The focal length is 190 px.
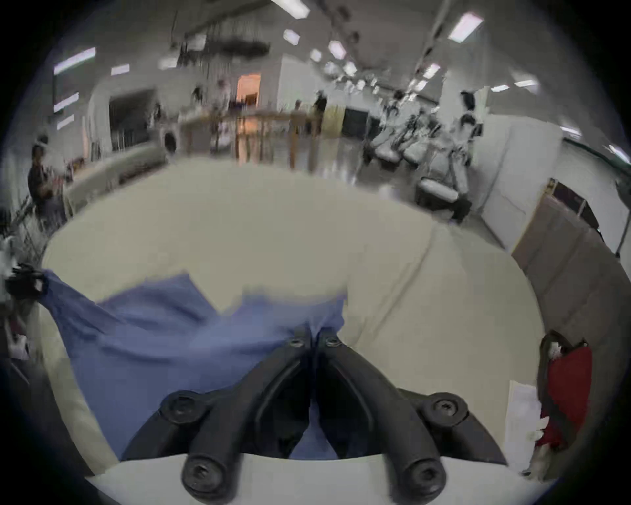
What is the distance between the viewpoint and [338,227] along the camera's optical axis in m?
0.49

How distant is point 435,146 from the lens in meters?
2.64

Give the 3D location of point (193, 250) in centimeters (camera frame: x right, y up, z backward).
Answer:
(-27.1, 0.5, -35.6)

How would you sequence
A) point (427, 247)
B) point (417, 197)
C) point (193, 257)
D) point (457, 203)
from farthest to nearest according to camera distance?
1. point (417, 197)
2. point (457, 203)
3. point (427, 247)
4. point (193, 257)

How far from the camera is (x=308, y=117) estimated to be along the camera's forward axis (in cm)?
139.4

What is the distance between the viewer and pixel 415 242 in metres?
0.48

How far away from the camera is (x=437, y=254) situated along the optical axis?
45.3 cm

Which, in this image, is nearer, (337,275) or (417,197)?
(337,275)

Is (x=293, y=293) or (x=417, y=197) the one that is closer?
(x=293, y=293)

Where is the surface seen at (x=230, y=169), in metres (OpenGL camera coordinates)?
(-0.432, 0.421, -0.819)

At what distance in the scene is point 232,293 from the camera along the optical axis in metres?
0.29

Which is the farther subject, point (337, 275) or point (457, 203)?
point (457, 203)

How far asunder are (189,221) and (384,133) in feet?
11.40

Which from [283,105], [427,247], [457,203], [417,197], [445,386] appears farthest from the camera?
[283,105]

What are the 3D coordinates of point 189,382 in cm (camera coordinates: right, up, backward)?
(-13.6, -14.0, -13.8)

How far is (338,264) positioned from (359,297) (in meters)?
0.09

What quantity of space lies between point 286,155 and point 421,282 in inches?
141.76

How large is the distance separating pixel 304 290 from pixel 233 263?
0.500 ft

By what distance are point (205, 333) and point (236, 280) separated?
13.6cm

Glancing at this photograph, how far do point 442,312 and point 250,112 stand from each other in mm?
2214

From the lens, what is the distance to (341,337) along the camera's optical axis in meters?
0.26

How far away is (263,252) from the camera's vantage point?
37.8 cm

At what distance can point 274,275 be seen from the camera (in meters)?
0.34
